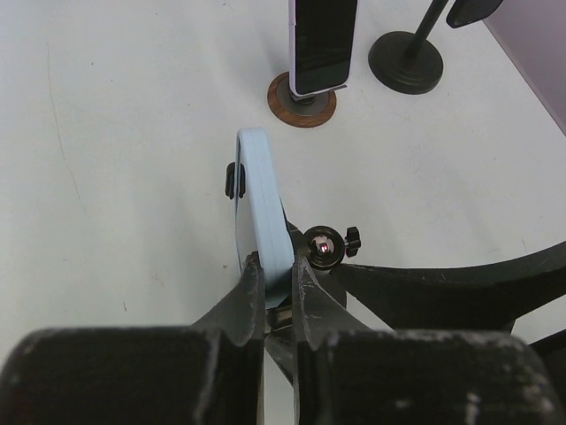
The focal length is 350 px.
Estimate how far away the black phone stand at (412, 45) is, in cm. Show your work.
Actual span ≈ 9.2 cm
Edge pixels: (374, 43), (434, 47)
Apparent span = √((434 - 374)² + (47 - 43)²) = 60 px
Distance = focal length × actual span / apparent span = 350 × 9.2 / 60 = 53.7 cm
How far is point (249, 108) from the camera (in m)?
0.451
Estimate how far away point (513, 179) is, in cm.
46.1
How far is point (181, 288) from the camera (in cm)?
35.4
